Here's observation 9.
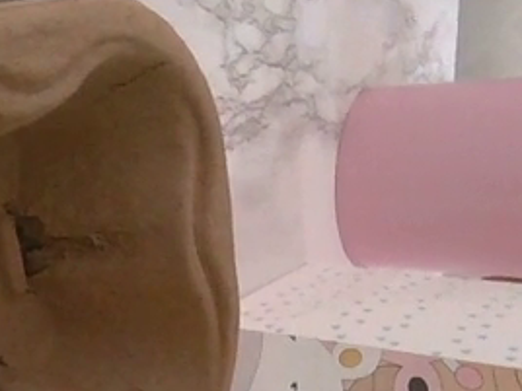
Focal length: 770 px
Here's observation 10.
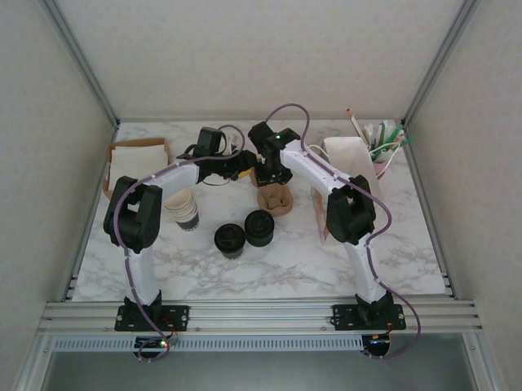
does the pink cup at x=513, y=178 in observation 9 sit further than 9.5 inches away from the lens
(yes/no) yes
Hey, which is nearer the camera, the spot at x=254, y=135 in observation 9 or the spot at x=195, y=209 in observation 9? the spot at x=195, y=209 in observation 9
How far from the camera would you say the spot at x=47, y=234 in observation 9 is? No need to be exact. 7 inches
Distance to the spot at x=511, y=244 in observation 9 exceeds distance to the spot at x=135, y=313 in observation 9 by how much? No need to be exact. 9 inches
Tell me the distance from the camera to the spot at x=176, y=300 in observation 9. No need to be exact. 7 inches
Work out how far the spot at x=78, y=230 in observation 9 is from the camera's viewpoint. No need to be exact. 7 inches
